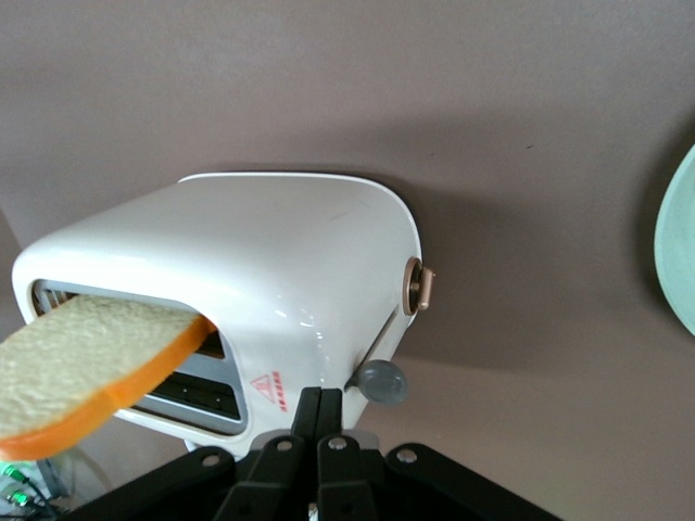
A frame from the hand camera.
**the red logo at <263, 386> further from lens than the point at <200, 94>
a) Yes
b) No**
b

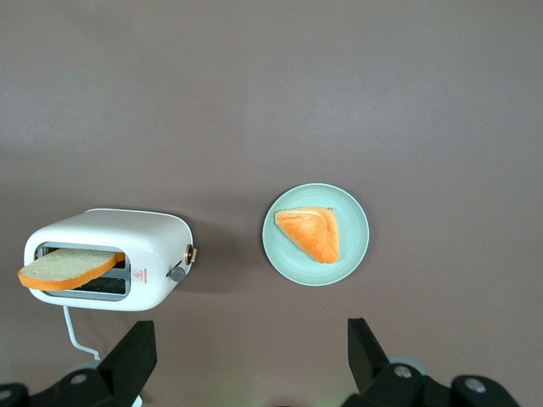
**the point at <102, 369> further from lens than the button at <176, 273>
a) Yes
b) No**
b

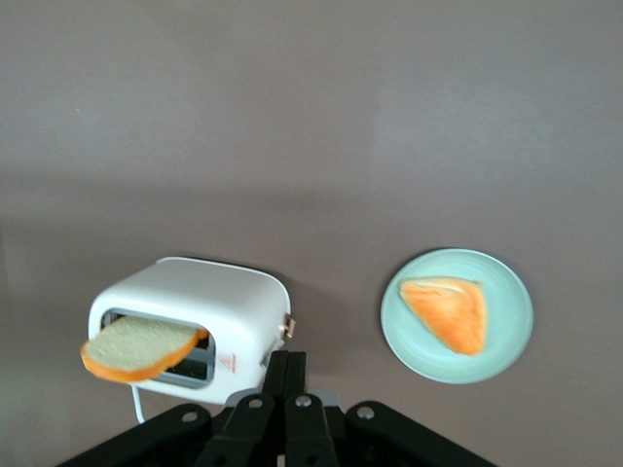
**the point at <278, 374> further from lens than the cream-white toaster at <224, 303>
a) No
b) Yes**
a

